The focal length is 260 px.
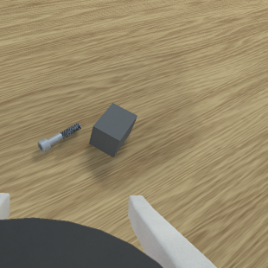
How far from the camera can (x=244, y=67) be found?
0.44 m

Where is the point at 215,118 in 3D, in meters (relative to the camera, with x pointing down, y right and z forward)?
(-0.018, 0.096, 0.341)

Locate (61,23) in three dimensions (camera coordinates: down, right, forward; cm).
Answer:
(-17.7, -11.7, 39.7)

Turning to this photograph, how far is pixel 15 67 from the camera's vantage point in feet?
1.00

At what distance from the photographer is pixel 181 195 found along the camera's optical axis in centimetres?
25.6

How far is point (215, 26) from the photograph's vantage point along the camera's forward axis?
0.51m

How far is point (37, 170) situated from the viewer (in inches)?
8.91

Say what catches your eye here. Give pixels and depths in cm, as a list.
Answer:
- block (112, 130): 24.6 cm
- bolt (47, 143): 23.5 cm

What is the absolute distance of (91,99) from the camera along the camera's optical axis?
0.31 meters

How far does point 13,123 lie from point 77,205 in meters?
0.11

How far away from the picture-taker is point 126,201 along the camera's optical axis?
0.767 ft

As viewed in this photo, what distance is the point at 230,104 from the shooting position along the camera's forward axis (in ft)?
1.21
